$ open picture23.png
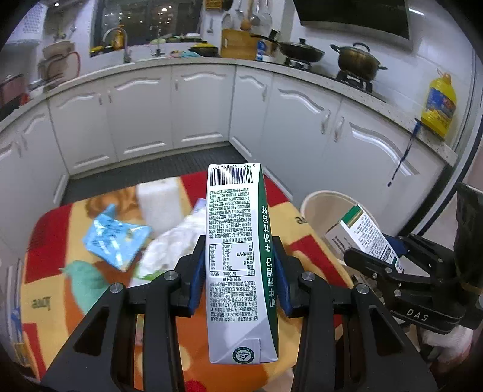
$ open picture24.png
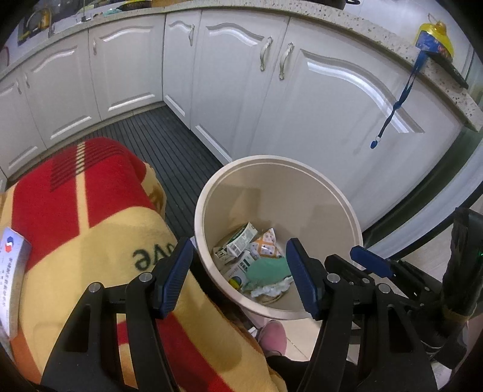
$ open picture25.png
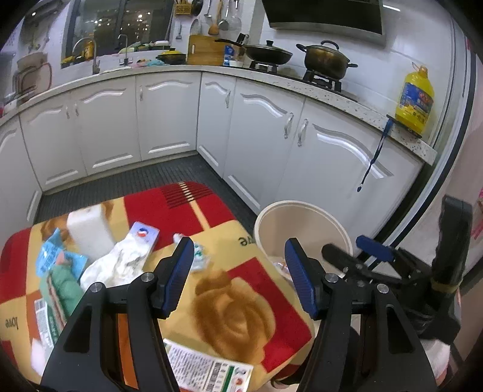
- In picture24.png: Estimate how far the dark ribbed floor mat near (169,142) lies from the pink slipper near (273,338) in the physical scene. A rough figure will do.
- About 102 cm.
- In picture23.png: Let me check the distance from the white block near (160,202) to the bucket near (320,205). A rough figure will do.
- About 48 cm.
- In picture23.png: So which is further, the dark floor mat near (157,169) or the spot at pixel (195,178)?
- The dark floor mat near (157,169).
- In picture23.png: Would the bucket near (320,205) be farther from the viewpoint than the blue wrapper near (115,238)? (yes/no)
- Yes.
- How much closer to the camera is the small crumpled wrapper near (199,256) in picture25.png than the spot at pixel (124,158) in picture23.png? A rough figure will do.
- 96 cm.
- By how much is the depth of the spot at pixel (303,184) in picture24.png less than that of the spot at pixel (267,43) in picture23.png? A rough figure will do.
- 80 cm.
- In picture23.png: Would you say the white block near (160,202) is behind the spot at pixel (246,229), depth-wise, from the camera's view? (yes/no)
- Yes.
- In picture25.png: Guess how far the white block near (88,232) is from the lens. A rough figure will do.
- About 18 cm.
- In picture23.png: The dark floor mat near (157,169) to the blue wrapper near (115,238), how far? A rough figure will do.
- About 114 cm.
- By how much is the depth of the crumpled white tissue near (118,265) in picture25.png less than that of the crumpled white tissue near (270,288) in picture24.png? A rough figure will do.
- 18 cm.
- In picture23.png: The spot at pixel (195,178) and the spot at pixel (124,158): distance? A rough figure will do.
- About 113 cm.
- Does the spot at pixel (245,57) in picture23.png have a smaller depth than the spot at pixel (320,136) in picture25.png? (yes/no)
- No.
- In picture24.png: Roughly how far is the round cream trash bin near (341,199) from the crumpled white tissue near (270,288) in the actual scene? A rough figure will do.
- About 23 cm.
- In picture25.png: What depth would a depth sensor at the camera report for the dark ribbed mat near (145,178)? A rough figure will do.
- About 120 cm.
